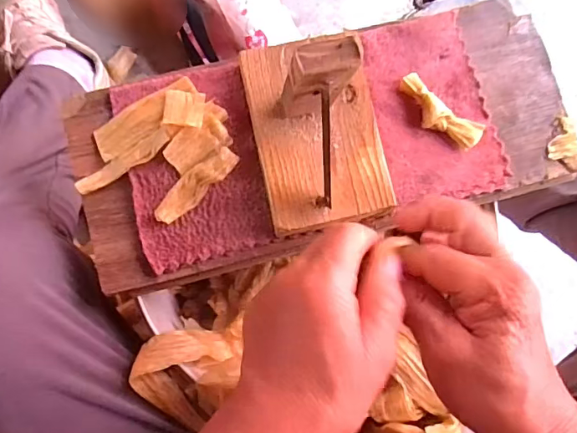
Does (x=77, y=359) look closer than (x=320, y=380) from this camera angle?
No

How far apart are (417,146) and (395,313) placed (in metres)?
0.179

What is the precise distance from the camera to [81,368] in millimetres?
339

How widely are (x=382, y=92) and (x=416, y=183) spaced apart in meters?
0.076

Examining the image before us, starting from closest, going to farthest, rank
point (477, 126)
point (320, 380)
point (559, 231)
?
point (320, 380) < point (477, 126) < point (559, 231)

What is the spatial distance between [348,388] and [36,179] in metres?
0.366

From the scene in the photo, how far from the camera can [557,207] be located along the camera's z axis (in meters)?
0.507

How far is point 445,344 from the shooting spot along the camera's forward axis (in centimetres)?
23.5

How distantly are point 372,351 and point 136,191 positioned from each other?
0.220 meters

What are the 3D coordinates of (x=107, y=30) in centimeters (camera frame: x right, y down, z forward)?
(-26.7, -27.4, 72.3)

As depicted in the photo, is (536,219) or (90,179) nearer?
(90,179)

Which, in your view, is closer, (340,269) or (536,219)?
(340,269)

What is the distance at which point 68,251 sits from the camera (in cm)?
39.2

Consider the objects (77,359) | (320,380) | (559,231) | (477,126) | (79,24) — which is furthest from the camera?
(79,24)

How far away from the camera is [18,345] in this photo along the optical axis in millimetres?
318

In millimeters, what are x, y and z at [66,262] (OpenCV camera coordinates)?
(-176, 37, 380)

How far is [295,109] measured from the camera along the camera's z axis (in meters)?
0.357

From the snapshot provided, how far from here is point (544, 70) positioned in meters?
0.394

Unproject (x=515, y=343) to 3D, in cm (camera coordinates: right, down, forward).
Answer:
(10.7, 6.0, 22.6)

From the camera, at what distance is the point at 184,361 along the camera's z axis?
36.7 cm

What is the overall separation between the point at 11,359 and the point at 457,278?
28.5cm

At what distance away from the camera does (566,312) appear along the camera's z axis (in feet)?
2.350

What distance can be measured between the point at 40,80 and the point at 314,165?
375mm
